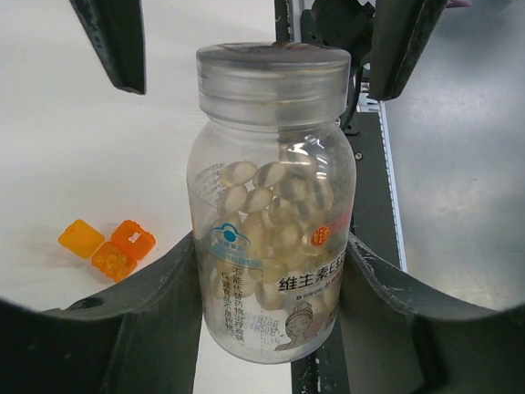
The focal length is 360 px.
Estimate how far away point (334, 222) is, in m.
0.10
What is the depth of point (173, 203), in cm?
41.1
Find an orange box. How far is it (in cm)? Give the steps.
Location: (134, 241)
Opposite edges: (118, 227), (148, 252)
Apparent size = √((148 − 118)² + (252 − 227)²) = 39 px
Real size ≈ 4.1 cm
Distance = focal length × real size / apparent size = 360 × 4.1 / 39 = 37.8 cm
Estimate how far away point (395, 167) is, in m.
0.49
